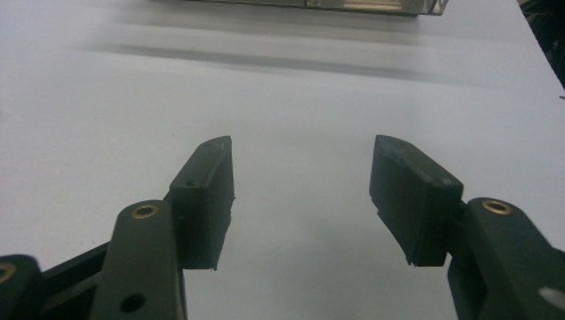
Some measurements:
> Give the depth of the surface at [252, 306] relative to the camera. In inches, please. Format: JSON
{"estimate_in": 4.4}
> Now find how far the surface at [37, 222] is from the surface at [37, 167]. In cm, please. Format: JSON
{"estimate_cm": 3.5}
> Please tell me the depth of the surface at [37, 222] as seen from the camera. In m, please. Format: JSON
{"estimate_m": 0.137}
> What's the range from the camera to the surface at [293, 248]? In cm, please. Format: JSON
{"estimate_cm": 12.5}
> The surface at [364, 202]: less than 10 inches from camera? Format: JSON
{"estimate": true}
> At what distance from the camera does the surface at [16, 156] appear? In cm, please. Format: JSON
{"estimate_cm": 16.1}
